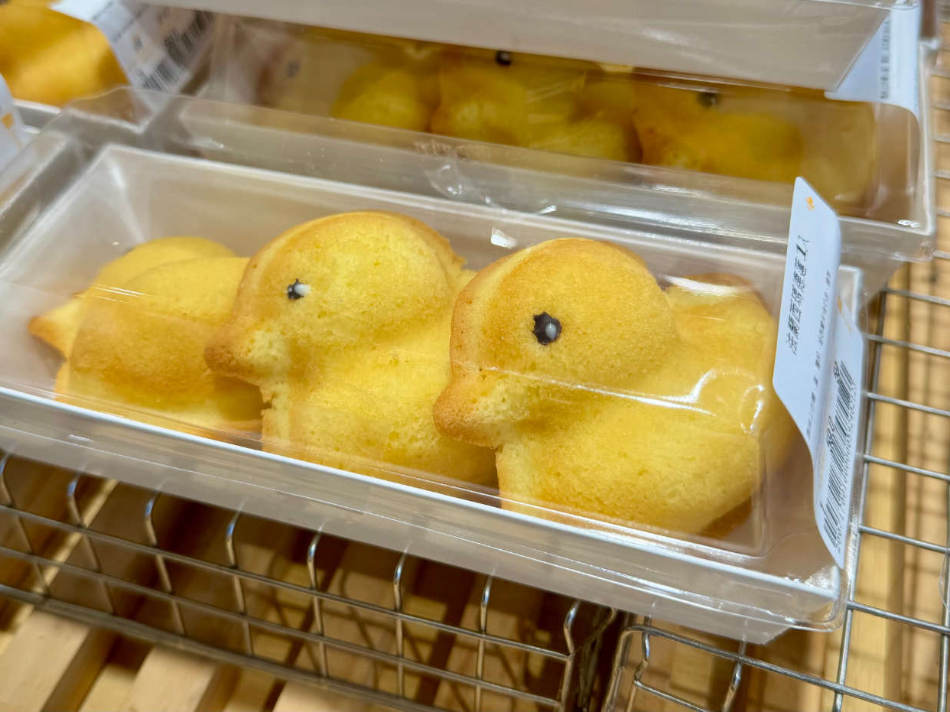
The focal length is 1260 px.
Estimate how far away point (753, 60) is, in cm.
25.1
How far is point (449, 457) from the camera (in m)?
0.229
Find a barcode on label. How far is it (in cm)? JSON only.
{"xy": [839, 450], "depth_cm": 22.0}
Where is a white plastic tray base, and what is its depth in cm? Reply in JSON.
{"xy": [322, 487], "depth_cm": 22.6}
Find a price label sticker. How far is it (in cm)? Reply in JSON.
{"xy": [821, 361], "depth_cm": 22.0}
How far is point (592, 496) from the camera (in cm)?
21.7
